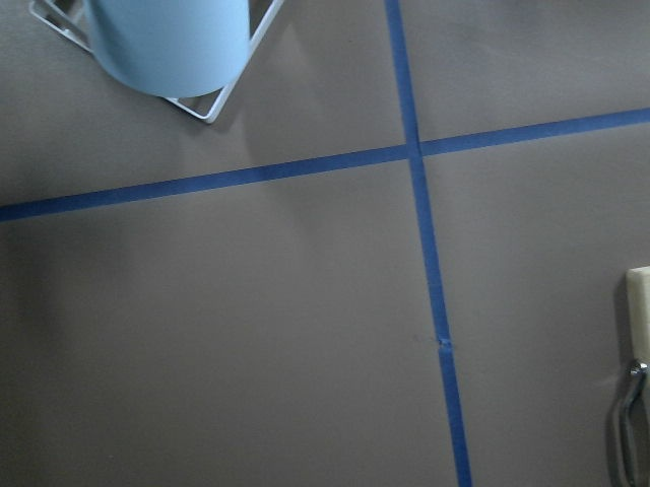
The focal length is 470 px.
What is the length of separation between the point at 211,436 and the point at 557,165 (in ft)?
0.996

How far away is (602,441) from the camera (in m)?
0.334

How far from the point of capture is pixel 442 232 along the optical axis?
32.6cm

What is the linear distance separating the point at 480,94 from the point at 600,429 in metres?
0.251

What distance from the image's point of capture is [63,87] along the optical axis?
12.40 inches

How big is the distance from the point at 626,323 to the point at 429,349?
14.0 cm

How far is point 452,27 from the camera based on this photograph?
1.056 feet

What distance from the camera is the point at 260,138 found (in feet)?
1.052

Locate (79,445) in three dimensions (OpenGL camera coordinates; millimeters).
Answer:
(-169, -137, -323)

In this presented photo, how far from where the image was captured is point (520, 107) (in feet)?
1.066

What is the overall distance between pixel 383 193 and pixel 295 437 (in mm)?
180

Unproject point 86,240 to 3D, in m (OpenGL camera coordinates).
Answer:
(-0.161, 0.004, -0.319)

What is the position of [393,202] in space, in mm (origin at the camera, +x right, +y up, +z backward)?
(47, 30, -325)

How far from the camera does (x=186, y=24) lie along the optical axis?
0.199m

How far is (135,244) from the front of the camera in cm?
32.0

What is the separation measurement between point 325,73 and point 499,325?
8.30 inches

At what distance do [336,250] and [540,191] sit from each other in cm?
14.7

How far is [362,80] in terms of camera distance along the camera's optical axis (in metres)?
0.321
